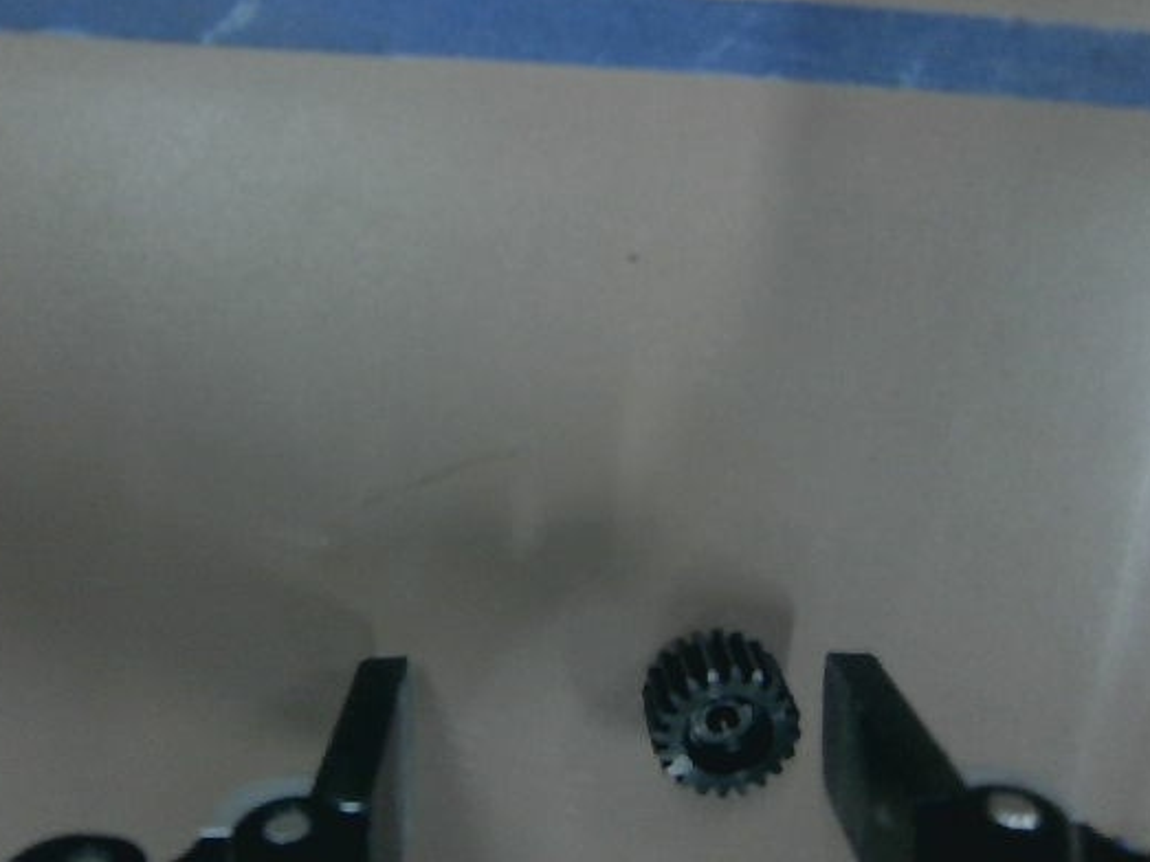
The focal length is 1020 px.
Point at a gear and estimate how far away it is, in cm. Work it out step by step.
Position in the image: (722, 709)
Endpoints: (689, 633), (747, 787)
Size in the image = √((747 − 689)² + (787 − 633)²) = 165 px
Real size ≈ 2.3 cm
Depth = focal length × real size / size in the image = 1020 × 2.3 / 165 = 14.2 cm
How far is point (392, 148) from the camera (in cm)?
13.5
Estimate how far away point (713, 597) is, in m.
0.154
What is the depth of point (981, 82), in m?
0.136
